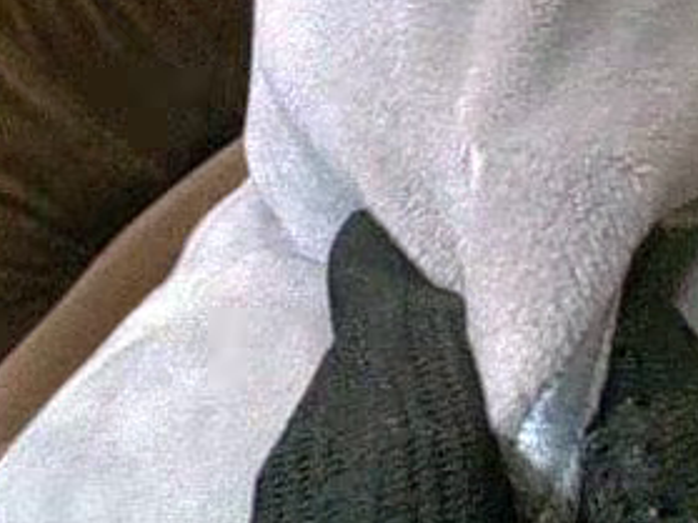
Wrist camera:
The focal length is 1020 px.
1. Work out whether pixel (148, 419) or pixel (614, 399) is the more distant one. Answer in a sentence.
I'd go with pixel (148, 419).
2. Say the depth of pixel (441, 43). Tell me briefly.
Estimated at 0.090 m.
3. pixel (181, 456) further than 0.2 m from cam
nope
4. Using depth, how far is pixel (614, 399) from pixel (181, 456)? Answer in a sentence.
It comes to 0.063 m.
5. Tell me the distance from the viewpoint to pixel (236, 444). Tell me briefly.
Estimated at 0.115 m.
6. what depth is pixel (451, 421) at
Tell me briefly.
Estimated at 0.067 m.
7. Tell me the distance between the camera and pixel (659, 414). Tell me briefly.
About 0.065 m from the camera.
